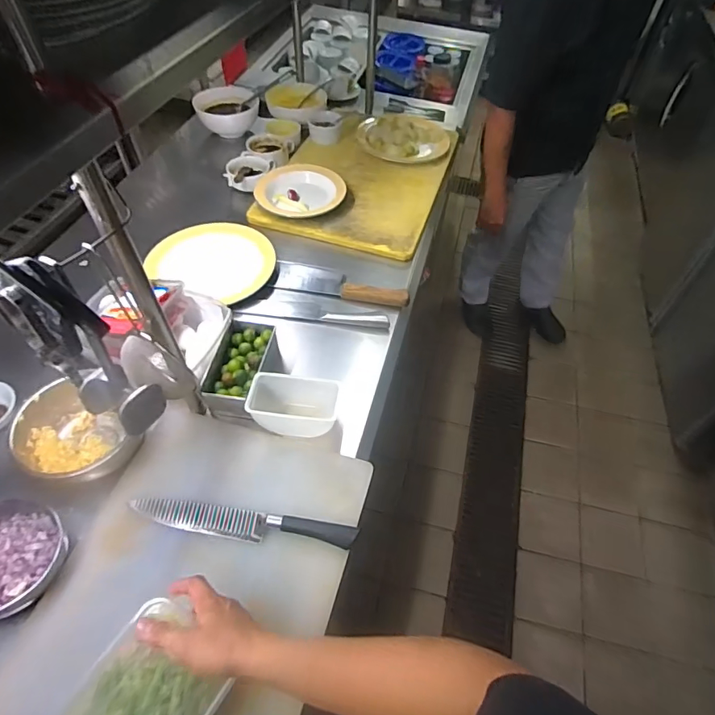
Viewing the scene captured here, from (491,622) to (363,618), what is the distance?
36.2cm

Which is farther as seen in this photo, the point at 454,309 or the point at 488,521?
the point at 454,309

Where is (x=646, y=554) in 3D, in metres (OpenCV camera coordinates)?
(0.889, 0.603, 1.361)

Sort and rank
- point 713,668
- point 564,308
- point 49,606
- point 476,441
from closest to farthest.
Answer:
point 49,606, point 713,668, point 476,441, point 564,308

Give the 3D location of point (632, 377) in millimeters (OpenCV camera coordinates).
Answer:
(1087, 79, 1756)

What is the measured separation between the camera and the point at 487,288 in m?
1.93

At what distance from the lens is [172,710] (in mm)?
447

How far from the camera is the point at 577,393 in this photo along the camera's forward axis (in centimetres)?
173.0

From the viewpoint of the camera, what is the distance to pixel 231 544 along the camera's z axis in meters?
0.63

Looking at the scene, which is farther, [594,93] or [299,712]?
[594,93]

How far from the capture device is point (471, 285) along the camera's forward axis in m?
1.85

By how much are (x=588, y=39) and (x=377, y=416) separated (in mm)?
1139

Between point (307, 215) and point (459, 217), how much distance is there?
166.0 cm

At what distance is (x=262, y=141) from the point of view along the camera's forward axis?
1196 mm

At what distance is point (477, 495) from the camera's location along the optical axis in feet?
4.98

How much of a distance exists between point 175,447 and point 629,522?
4.649 ft

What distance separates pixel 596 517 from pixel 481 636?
542 mm

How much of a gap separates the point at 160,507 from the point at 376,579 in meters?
0.86

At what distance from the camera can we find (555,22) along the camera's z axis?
1128mm

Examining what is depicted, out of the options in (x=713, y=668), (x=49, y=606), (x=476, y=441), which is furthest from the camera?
(x=476, y=441)

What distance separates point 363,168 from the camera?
117.6cm

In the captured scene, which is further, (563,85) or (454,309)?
(454,309)

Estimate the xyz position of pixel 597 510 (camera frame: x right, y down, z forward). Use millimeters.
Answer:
(791, 503, 1466)
